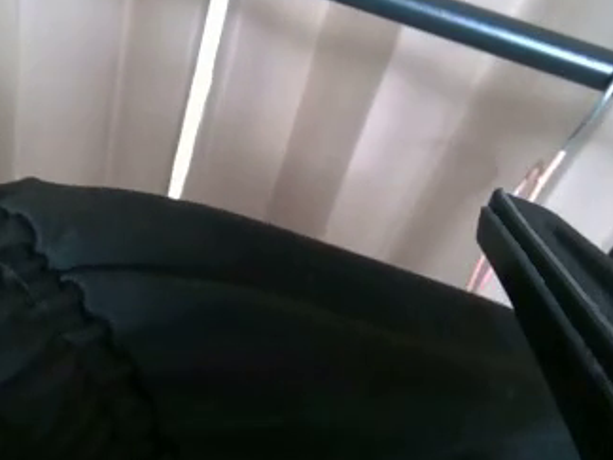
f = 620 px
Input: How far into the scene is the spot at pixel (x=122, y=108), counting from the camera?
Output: 75.3 cm
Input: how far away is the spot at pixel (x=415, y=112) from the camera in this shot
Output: 69.7 cm
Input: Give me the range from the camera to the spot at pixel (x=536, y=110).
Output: 66.6 cm
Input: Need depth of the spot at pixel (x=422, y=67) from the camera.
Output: 66.4 cm
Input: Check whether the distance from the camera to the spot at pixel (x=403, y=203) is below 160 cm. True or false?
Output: true
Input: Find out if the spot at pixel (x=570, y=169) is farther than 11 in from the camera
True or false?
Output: true
